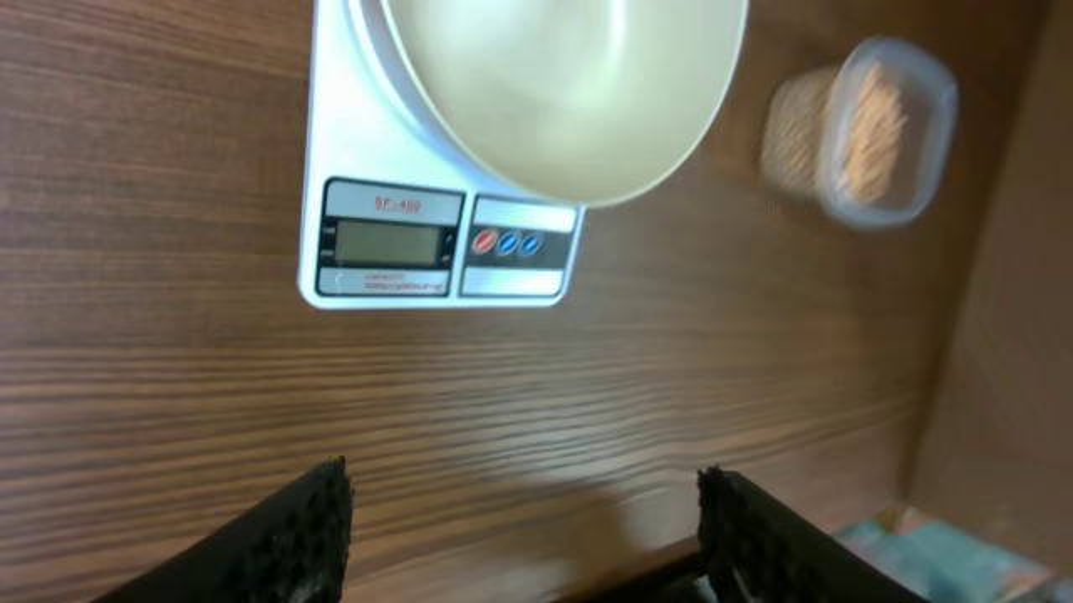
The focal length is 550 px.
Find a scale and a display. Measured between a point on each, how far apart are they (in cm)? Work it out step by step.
Scale: pixel (426, 237), depth ~ 26.7 cm
Display: pixel (371, 243), depth ~ 25.4 cm
Offset across the image ~ 2.4 cm
Depth offset = 26.7 - 25.4 = 1.3 cm
Total distance = sqrt(offset across the image**2 + depth offset**2) = sqrt(2.4**2 + 1.3**2) = 2.7 cm
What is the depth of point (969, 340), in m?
0.732
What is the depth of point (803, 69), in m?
0.432
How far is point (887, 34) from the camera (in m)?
0.487
